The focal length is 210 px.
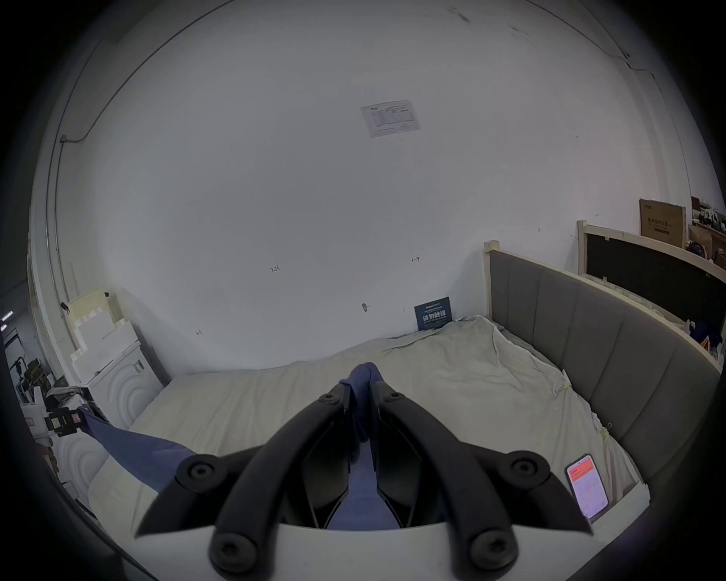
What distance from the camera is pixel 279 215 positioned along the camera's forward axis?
2.729ft

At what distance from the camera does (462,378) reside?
60.2 centimetres

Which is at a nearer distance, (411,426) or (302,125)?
(411,426)

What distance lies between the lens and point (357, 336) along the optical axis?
39.78 inches

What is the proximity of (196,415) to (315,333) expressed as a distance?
0.723m

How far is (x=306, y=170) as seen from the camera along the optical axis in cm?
77.9

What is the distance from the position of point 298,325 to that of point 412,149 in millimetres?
942

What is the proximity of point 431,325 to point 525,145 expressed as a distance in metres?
1.081

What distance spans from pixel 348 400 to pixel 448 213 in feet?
3.047

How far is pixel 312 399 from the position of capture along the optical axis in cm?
71.2

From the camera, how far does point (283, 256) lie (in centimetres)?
88.8

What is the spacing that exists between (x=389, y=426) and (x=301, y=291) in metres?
0.913

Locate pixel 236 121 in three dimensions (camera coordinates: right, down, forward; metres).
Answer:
(-0.590, -0.784, 0.672)

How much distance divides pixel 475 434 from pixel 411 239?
746 millimetres

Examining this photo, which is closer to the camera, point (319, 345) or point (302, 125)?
point (302, 125)

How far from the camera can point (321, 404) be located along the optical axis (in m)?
0.082

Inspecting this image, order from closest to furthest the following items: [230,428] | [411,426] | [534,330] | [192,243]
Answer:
[411,426] → [534,330] → [230,428] → [192,243]

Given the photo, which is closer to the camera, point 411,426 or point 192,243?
point 411,426

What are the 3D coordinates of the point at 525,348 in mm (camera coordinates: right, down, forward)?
(543, 193, 571)

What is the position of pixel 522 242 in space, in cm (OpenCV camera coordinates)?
(81.3, -24.8, 88.4)

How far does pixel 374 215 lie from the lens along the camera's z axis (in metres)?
0.847

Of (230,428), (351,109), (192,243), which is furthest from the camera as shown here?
(192,243)

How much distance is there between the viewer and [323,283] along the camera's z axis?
93.0 cm
